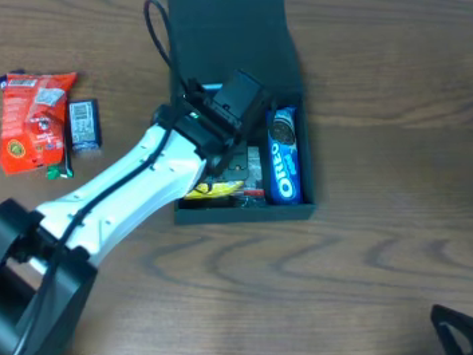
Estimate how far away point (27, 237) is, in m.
0.477
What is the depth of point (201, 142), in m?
0.588
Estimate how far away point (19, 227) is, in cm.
44.8
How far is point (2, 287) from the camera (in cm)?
47.6
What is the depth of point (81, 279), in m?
0.435
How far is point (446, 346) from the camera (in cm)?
48.2
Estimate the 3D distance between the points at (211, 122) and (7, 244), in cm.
24.9
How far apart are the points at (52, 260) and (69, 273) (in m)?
0.042
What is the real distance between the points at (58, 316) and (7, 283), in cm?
6.8
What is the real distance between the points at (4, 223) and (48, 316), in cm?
7.5
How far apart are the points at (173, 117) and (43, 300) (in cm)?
23.2
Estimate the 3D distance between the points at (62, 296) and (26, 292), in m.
0.063
